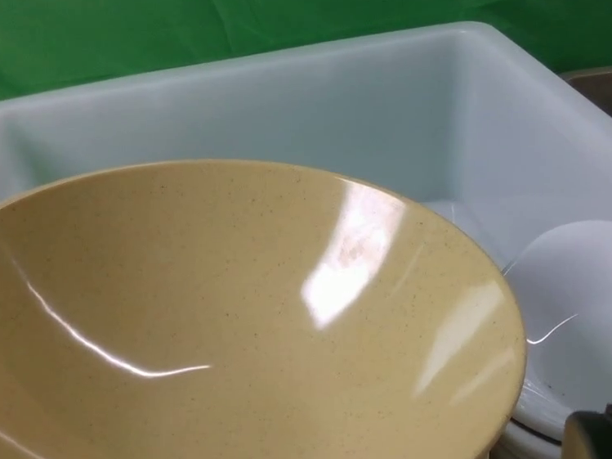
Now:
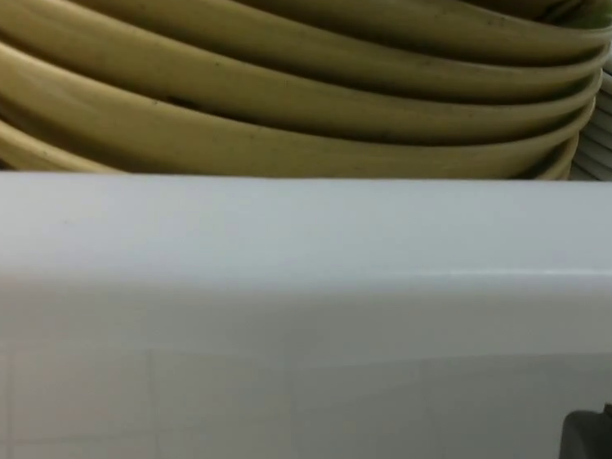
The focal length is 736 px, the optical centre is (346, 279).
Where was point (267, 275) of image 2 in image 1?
out of view
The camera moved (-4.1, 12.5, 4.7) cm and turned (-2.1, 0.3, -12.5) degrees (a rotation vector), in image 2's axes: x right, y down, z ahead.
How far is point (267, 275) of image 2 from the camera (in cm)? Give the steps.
In image 1: out of view, so can't triangulate
Depth by eye ~ 11.3 cm
